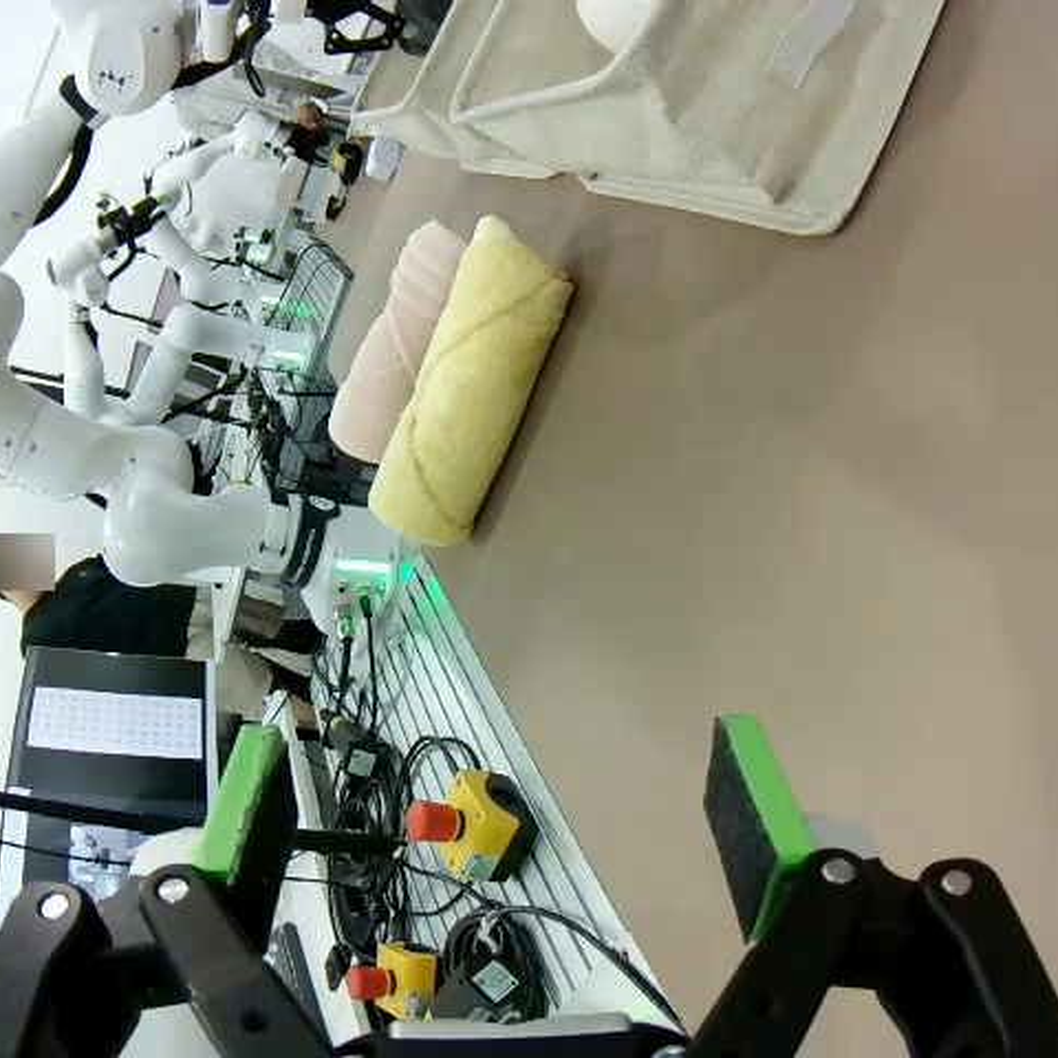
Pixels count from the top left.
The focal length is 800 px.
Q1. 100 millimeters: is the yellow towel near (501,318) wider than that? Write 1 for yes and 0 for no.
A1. 0

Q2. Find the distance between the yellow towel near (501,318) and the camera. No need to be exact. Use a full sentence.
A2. The image puts the yellow towel near (501,318) at a depth of 503 millimeters.

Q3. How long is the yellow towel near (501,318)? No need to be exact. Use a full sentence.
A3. Along its longest axis, the yellow towel near (501,318) measures 217 millimeters.

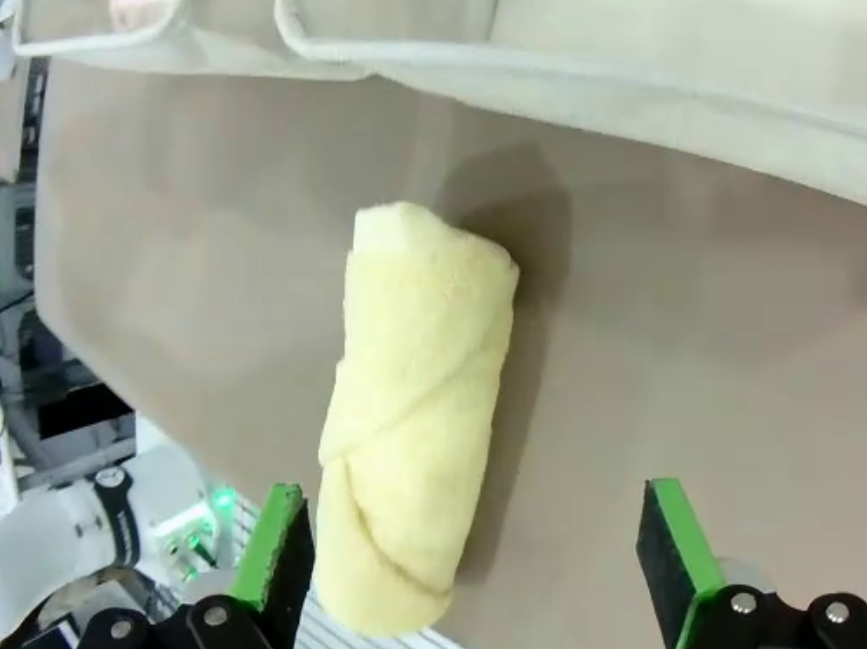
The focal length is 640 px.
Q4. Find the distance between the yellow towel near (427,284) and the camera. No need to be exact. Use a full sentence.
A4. The image puts the yellow towel near (427,284) at a depth of 253 millimeters.

